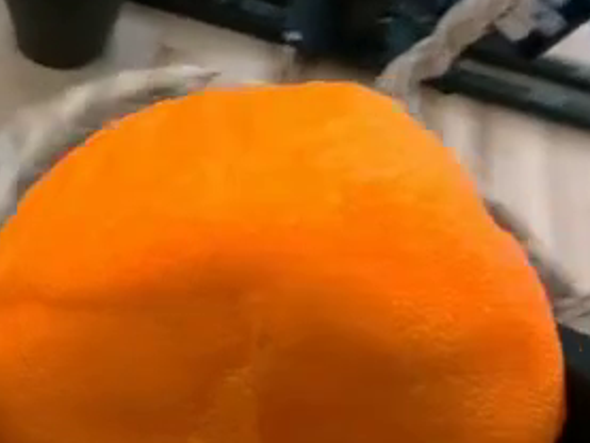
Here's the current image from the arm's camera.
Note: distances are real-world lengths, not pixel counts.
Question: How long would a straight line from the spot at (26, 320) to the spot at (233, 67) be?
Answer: 53.3cm

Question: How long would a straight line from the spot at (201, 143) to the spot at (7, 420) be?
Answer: 3.7cm

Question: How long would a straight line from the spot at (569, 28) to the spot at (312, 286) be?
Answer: 39.7cm

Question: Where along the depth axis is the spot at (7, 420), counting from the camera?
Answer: 7.0cm

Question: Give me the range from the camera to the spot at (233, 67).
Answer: 58.2cm

